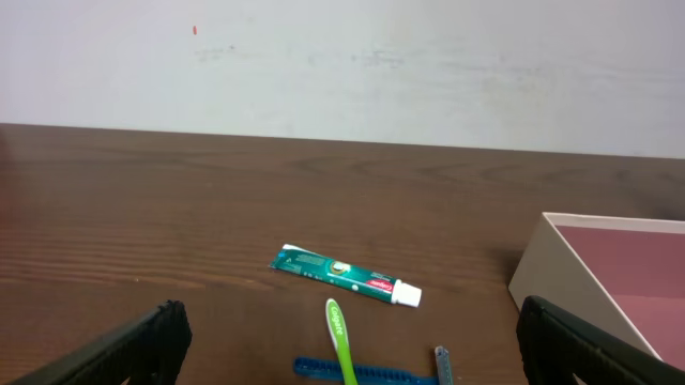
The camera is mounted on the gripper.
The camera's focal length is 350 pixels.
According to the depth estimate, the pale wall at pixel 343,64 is 550 mm from the camera.
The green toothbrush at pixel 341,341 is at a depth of 258 mm.
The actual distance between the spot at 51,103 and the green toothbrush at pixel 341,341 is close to 629 mm.
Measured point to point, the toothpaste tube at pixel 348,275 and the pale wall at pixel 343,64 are 363 mm apart.
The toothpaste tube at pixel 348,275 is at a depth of 316 mm.
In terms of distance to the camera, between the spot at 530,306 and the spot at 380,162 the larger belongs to the spot at 380,162.
